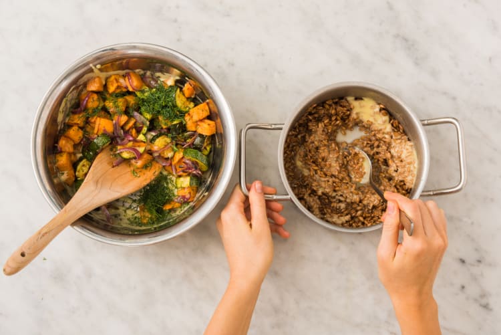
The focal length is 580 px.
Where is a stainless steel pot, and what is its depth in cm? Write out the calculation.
Pixel: (396, 112)
Opposite edges: (240, 142), (462, 140)
Size in the image = sqrt((462 - 240)**2 + (142 - 140)**2) = 222 px
Real size ~ 30.2 cm
Distance from the camera = focal length * real size / size in the image = 580 * 30.2 / 222 = 78.9 cm
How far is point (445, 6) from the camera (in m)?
0.905
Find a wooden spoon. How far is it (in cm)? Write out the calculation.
Pixel: (85, 202)
Opposite edges: (3, 268), (155, 162)
Size in the image = sqrt((155 - 3)**2 + (268 - 162)**2) = 185 px
Real size ~ 24.3 cm
Distance from the camera = focal length * real size / size in the image = 580 * 24.3 / 185 = 76.2 cm
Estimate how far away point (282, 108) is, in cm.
88.1
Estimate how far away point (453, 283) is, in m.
0.890
